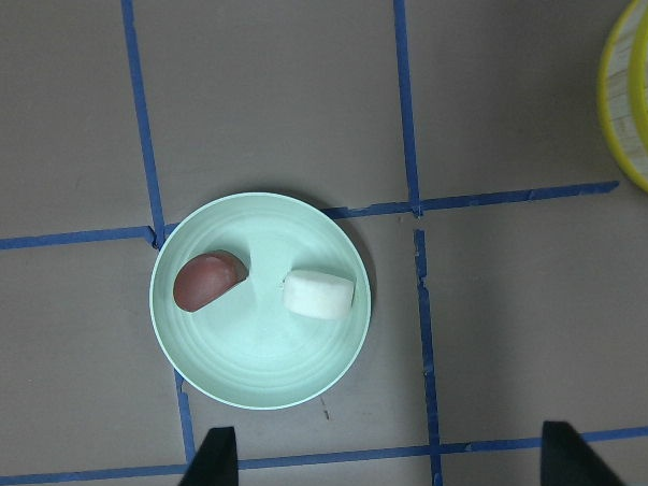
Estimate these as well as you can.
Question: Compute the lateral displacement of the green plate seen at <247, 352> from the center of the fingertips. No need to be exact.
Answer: From here, 11 centimeters to the left.

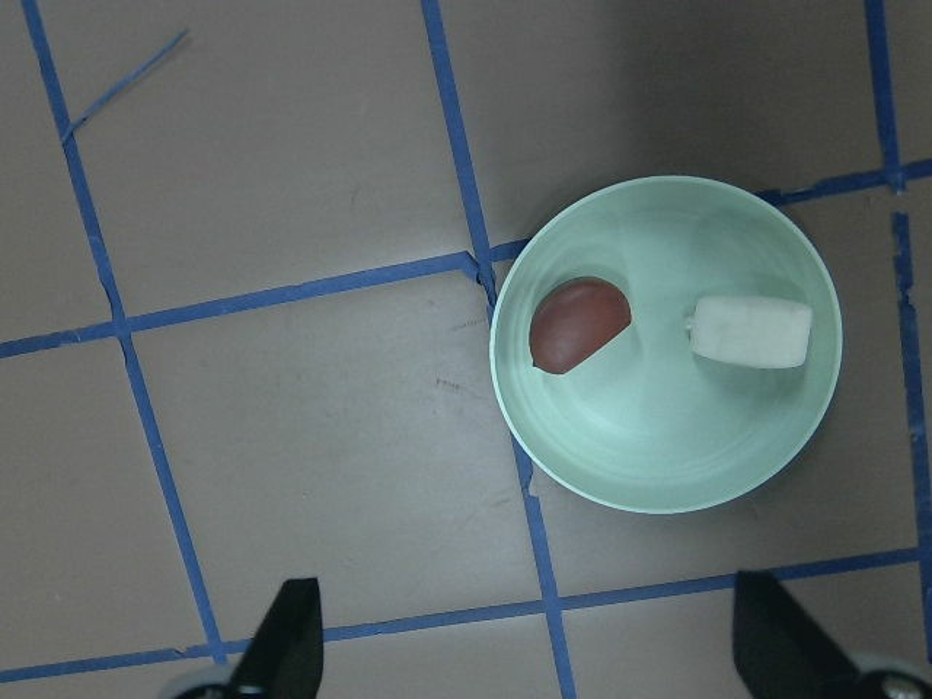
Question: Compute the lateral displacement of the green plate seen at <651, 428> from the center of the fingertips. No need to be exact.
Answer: From here, 10 centimeters to the right.

